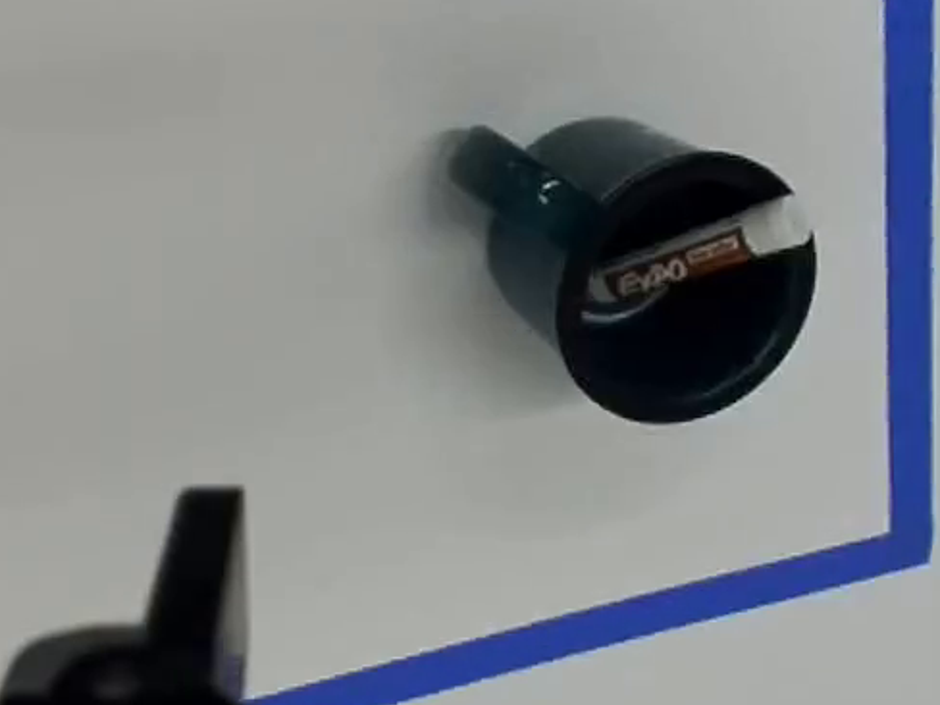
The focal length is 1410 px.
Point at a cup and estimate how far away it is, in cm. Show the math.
Position in the image: (682, 368)
Edge pixels: (624, 119), (648, 423)
Apparent span = √((648 − 624)² + (423 − 119)²) = 305 px
Physical span ≈ 12.1 cm
Depth = focal length × physical span / apparent span = 1410 × 12.1 / 305 = 55.9 cm
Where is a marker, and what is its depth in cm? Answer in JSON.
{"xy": [704, 253], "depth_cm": 51.4}
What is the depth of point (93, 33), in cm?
52.3
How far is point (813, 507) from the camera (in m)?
0.684
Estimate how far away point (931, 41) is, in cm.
60.0
